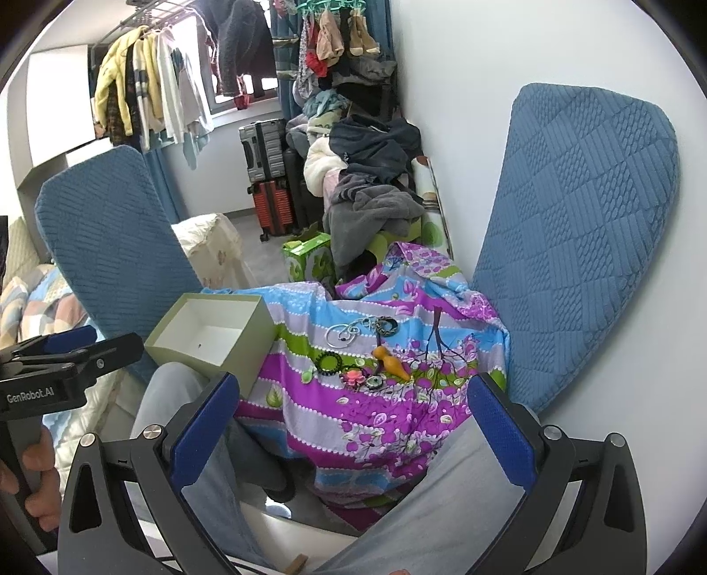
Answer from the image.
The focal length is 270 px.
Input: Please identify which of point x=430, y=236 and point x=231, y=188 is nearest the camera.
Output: Point x=430, y=236.
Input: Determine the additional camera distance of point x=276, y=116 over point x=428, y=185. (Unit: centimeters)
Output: 77.4 cm.
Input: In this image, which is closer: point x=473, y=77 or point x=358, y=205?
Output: Point x=473, y=77.
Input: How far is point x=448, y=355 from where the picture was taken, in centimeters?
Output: 50.2 cm.
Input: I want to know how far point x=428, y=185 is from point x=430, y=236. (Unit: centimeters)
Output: 22.8 cm.
